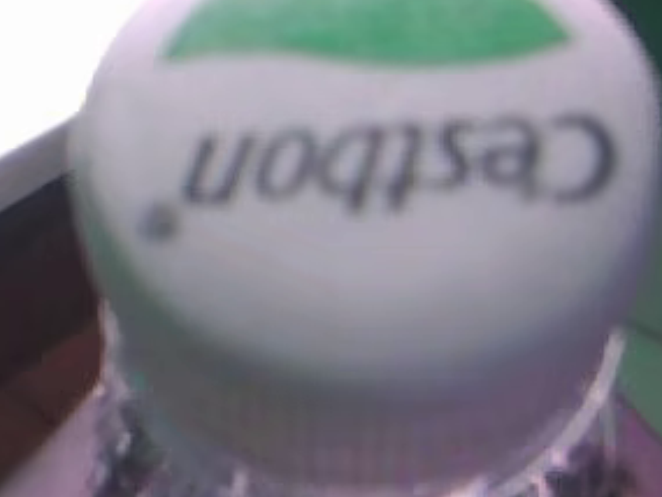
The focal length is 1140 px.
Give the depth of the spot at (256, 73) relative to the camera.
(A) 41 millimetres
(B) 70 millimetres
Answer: B
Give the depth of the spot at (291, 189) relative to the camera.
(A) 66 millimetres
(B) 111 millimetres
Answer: A
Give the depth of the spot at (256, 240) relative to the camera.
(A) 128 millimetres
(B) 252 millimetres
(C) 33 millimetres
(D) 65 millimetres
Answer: D
